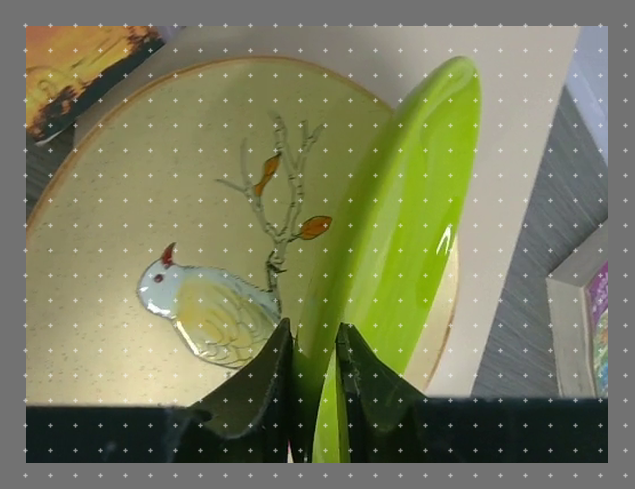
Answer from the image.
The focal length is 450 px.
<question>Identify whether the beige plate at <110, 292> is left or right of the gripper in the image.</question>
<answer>left</answer>
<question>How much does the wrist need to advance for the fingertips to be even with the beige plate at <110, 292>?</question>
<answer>10 mm</answer>
